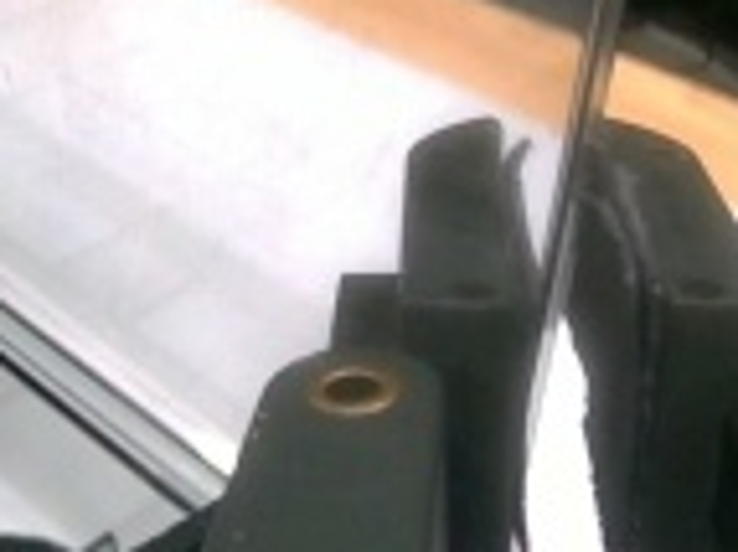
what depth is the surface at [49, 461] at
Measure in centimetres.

19.1

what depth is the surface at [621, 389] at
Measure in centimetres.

8.1

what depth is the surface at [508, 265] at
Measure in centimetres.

8.2

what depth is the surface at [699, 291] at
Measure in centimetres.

7.7

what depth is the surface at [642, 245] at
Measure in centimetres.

8.3

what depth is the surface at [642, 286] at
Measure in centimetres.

8.0

